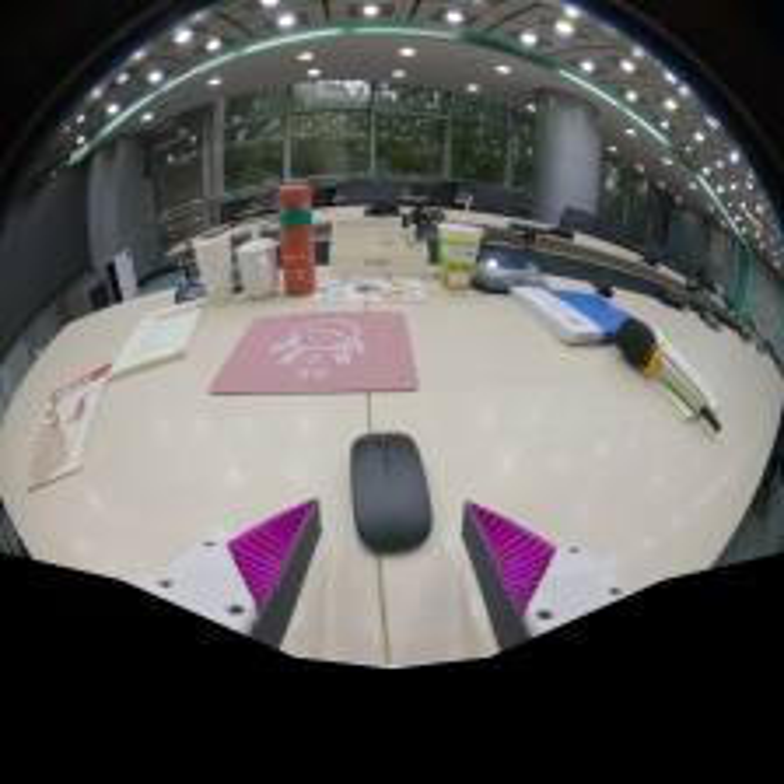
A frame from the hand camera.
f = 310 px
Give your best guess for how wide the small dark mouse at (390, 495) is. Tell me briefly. 2.1 in or so.
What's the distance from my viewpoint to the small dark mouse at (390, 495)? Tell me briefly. 8.4 in, roughly.
